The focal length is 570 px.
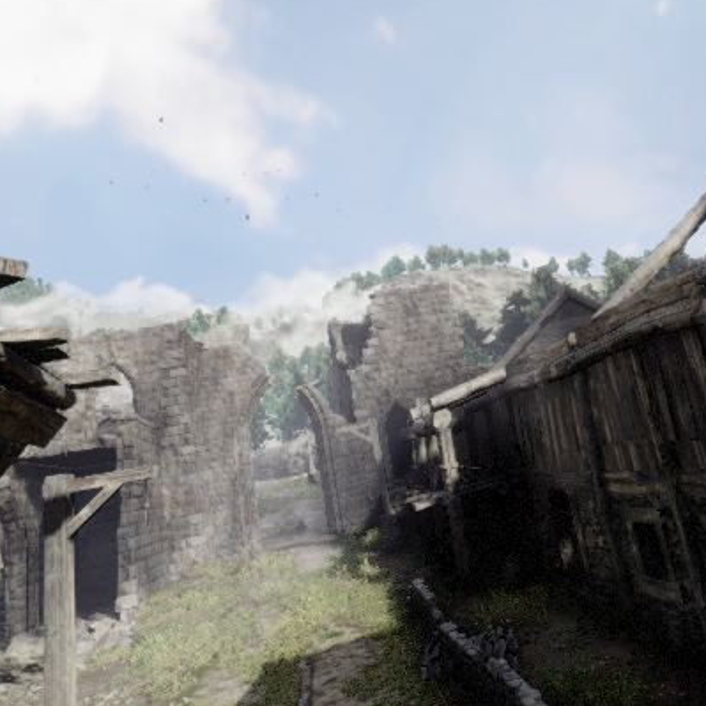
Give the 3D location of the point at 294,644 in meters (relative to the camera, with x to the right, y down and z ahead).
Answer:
(-1.21, 6.67, 14.18)

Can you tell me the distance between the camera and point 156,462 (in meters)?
25.1

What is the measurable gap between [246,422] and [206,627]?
10.7m

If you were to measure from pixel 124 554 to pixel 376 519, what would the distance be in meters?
10.4

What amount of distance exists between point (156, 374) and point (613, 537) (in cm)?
2109

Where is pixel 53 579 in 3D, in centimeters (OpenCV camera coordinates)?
(-414, 315, 914)

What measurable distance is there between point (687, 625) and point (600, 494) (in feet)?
8.74

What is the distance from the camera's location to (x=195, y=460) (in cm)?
2590

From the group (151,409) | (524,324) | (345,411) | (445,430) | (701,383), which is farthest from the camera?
(524,324)

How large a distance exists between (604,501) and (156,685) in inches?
412

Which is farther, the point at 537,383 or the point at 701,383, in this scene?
the point at 537,383

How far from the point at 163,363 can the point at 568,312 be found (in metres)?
17.7

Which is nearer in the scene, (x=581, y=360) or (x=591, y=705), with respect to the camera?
(x=591, y=705)

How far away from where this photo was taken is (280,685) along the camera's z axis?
38.9 feet

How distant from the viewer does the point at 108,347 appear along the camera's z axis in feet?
88.0

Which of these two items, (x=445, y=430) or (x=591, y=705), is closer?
(x=591, y=705)

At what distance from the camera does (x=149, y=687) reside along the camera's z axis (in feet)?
45.3

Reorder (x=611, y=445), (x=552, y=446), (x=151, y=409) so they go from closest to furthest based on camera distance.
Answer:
(x=611, y=445)
(x=552, y=446)
(x=151, y=409)

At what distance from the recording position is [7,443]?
24.3 ft

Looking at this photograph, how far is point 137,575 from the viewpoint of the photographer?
20.2m

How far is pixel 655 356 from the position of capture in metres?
8.62

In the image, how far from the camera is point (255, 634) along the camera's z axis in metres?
15.6

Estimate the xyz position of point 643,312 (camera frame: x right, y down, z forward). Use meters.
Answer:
(4.84, -0.68, 8.80)
